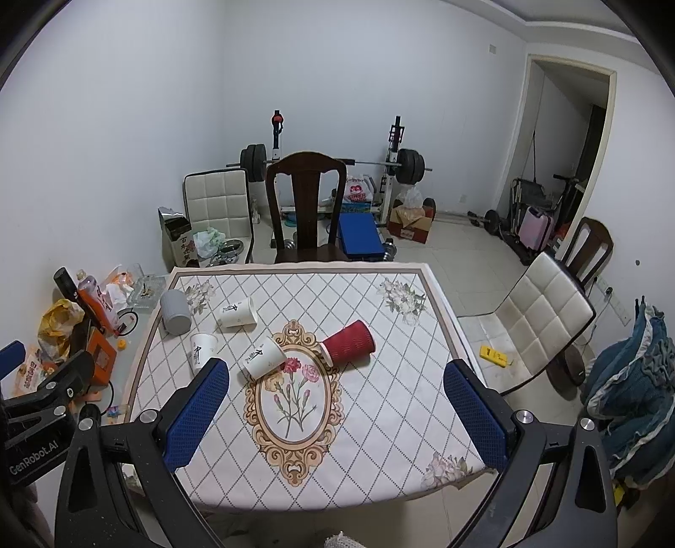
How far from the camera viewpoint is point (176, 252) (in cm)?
115.8

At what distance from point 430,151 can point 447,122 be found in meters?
0.381

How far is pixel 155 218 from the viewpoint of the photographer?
3.484 ft

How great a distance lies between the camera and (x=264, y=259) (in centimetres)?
202.9

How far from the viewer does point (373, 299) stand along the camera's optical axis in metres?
0.787

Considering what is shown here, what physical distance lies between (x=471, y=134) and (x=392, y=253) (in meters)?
1.655

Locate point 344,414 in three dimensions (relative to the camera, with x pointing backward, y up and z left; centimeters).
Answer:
(-52.3, -28.3, -2.0)

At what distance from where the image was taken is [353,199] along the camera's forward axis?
2164 mm

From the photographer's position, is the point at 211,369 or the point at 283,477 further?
the point at 283,477

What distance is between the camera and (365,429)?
19.57 inches

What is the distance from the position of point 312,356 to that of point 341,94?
223.9 cm

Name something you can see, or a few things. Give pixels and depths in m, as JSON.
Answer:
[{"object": "barbell", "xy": [405, 166], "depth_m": 1.993}, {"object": "white padded chair", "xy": [544, 312], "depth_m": 0.862}, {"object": "grey mug", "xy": [175, 312], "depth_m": 0.601}, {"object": "white printed cup", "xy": [264, 357], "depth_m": 0.551}, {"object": "red ribbed cup", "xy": [348, 342], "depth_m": 0.583}]

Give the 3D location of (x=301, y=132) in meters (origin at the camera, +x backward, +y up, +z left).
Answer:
(-2.074, 1.402, 0.313)

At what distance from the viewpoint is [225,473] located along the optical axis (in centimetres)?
39.4

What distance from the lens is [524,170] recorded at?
235.6 cm

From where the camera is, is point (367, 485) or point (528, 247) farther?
point (528, 247)

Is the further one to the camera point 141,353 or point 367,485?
point 141,353

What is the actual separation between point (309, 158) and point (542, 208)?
2.714m
